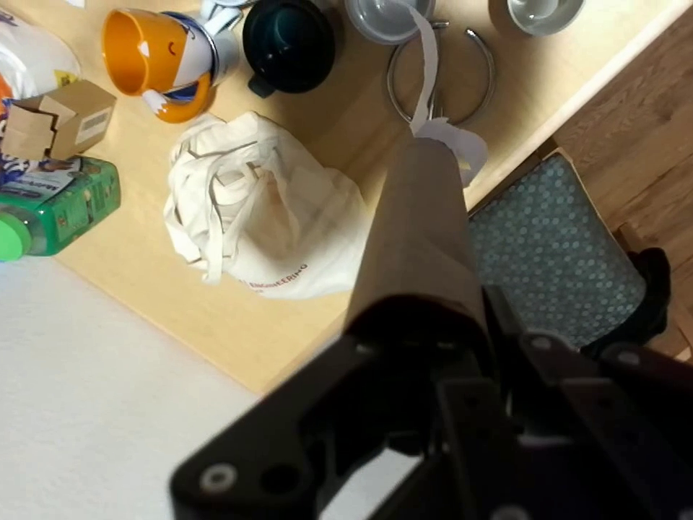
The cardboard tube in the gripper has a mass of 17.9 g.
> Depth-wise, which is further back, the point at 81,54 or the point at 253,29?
The point at 81,54
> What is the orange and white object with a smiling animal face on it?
A fox mug
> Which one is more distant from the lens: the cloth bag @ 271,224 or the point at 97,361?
The point at 97,361
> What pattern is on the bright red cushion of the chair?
The cushion is grey-teal, not red; it has a small repeating floral-like pattern.
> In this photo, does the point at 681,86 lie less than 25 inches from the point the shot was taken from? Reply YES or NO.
NO
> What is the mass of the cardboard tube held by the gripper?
The cardboard tube has a mass of 17.9 g.
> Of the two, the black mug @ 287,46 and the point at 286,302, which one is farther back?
The point at 286,302
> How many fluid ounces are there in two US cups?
There are 16 US fluid ounces in two US cups.
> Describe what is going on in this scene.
A black gripper is holding a brown cardboard tube with a torn strip of paper at its far end, above a light wooden table. Several mugs, a crumpled cream cloth bag, a small cardboard box and a green container are on the table. A chair with a patterned seat stands on the wooden floor to the right.
